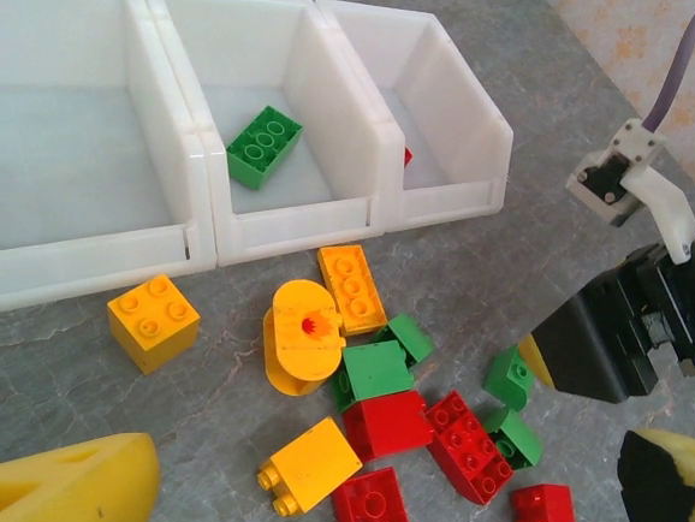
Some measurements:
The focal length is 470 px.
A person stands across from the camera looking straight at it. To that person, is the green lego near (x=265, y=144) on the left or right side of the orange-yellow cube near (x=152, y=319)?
left
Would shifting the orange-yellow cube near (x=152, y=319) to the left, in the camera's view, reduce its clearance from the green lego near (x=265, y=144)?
no
